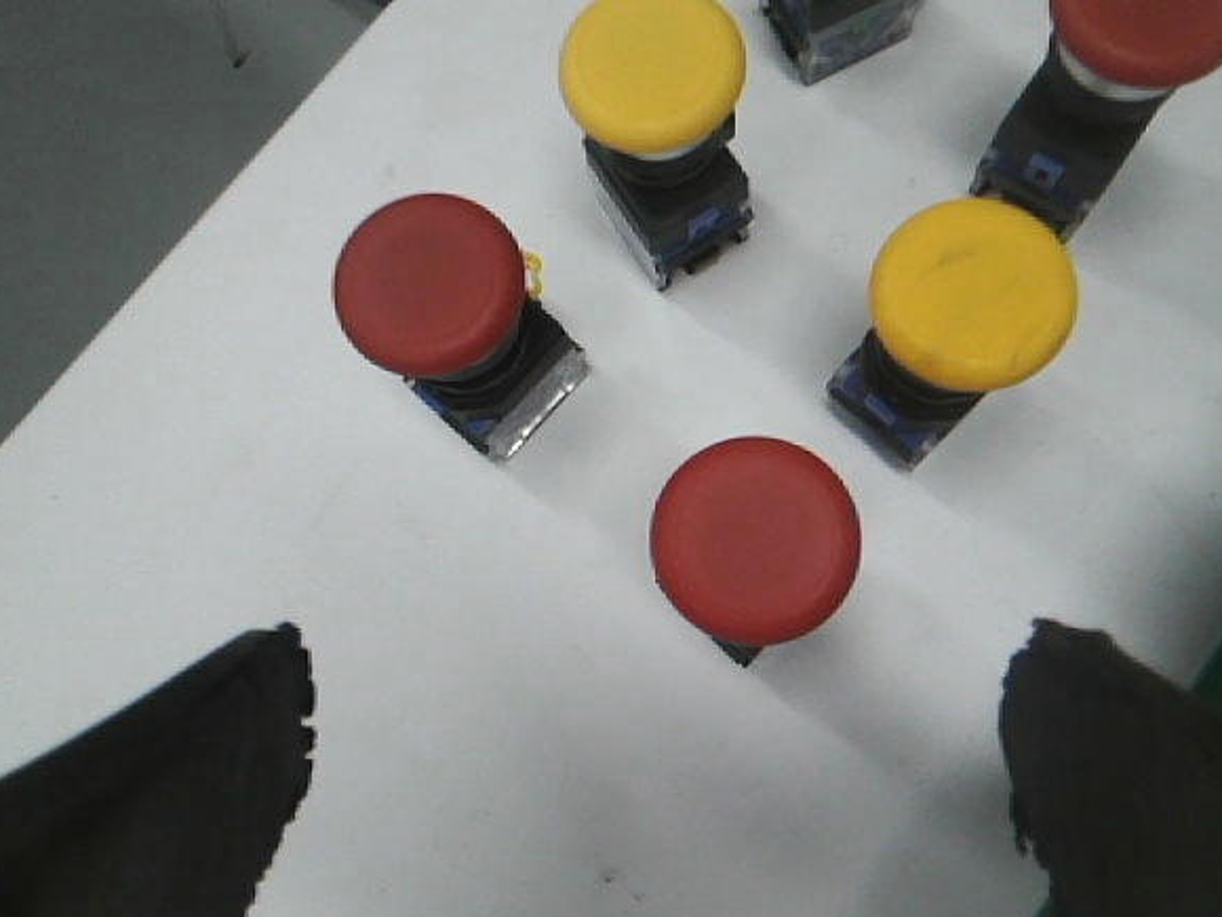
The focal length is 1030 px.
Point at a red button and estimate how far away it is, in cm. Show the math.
Pixel: (757, 538)
Endpoints: (681, 466), (829, 614)
Apparent size = √((829 − 681)² + (614 − 466)²) = 209 px
Real size ≈ 3.8 cm
Distance from the camera = focal length × real size / apparent size = 1030 × 3.8 / 209 = 18.7 cm
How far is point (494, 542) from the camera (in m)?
0.27
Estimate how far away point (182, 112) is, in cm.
117.1
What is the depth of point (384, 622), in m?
0.26
